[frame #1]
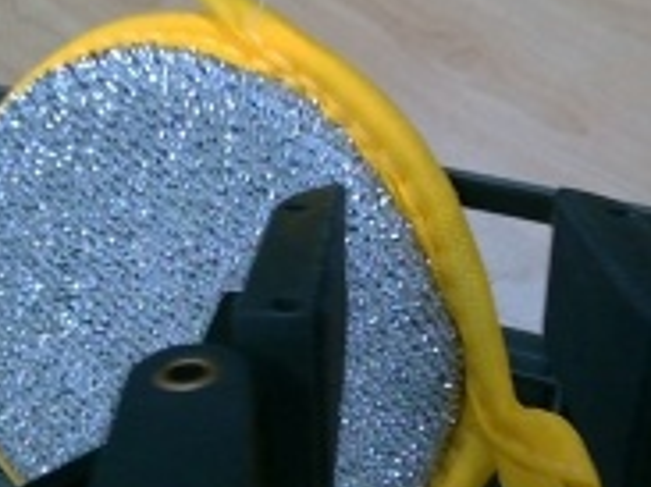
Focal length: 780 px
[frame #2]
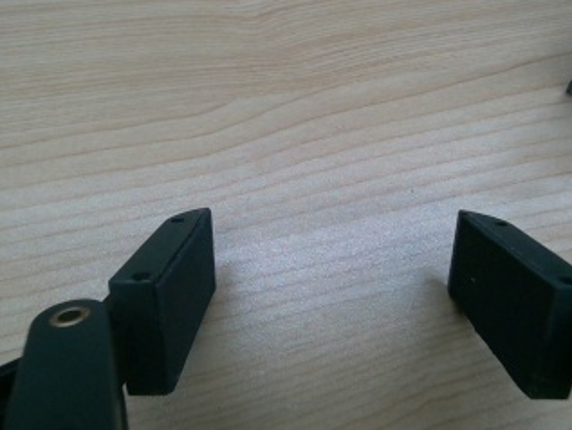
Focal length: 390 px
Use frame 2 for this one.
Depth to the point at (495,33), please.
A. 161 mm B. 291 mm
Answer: A.
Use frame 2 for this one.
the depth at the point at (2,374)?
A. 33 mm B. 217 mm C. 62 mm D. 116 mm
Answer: C.
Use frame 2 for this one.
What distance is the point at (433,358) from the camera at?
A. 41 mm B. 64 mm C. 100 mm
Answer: C.
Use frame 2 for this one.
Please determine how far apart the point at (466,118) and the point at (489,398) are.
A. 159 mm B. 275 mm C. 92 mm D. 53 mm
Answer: C.
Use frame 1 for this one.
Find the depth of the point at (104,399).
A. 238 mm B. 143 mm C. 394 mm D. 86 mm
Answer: B.
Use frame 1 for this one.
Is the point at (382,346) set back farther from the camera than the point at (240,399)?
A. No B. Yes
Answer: B.
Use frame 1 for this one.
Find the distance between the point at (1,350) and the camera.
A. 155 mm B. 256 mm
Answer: A.
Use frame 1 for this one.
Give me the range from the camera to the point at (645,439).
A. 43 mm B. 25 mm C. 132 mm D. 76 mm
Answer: D.
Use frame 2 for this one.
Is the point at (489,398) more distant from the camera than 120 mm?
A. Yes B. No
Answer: B.
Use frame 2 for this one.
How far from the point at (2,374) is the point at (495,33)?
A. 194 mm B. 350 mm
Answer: A.
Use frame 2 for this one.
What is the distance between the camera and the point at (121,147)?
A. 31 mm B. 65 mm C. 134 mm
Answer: C.
